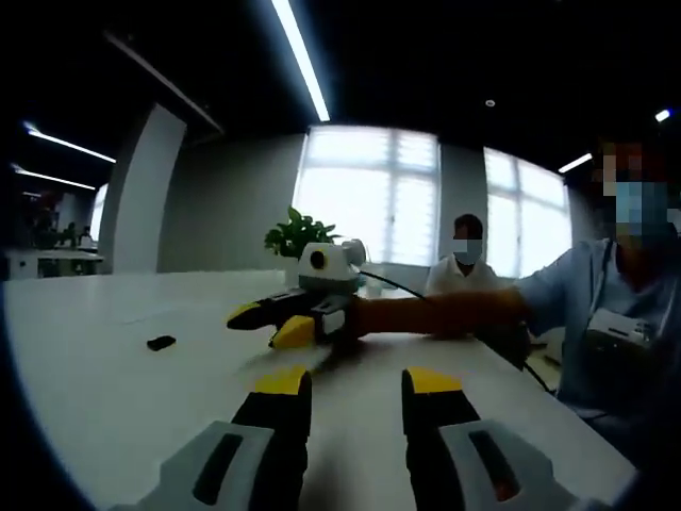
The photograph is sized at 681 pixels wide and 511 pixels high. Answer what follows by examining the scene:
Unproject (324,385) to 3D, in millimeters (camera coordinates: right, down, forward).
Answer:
(-26, 115, 201)

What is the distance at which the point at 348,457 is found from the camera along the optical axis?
0.11 metres

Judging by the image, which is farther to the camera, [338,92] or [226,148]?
[226,148]

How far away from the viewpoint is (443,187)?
234.4cm

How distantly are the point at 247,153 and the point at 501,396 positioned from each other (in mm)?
3364

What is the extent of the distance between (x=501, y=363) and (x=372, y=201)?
240.7cm

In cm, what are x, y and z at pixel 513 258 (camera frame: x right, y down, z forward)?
(202.6, -13.8, 228.2)

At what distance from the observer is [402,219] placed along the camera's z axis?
8.044ft

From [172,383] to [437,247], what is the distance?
8.232 feet

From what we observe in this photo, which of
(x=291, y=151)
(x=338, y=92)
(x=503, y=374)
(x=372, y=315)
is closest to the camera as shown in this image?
(x=503, y=374)

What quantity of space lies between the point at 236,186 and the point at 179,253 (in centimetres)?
138.3

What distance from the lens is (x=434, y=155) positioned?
2394 mm

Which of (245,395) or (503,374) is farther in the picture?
(503,374)

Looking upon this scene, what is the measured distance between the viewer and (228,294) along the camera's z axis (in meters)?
0.58

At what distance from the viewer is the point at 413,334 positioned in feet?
1.32

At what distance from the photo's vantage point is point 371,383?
0.21m

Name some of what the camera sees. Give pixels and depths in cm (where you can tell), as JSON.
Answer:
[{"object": "light blue shirt", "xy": [592, 285]}, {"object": "potted plant", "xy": [298, 234], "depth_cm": 102.4}, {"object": "white table", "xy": [96, 405]}]

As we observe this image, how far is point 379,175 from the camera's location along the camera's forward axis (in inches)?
97.37
